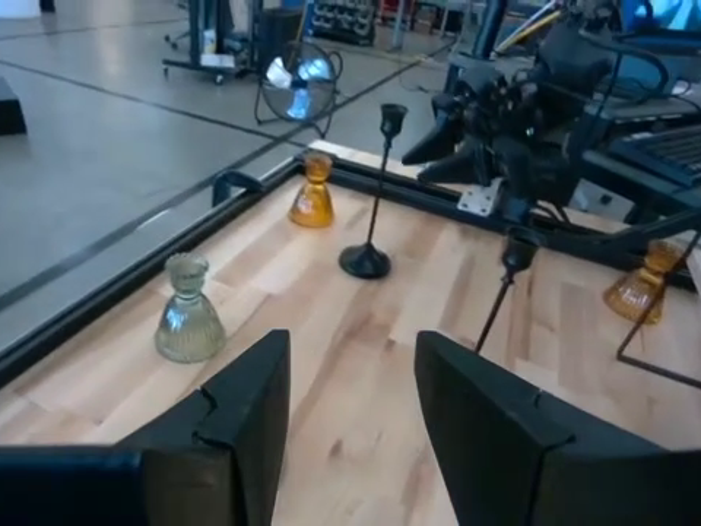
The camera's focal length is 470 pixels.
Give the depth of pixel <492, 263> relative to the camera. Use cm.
66.1 centimetres.

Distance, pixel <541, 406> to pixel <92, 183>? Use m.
2.989 metres.

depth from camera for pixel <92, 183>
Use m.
2.604 metres.

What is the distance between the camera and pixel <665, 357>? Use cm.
57.3 centimetres.

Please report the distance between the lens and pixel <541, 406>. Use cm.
7.1 centimetres.

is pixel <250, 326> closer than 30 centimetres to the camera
No.

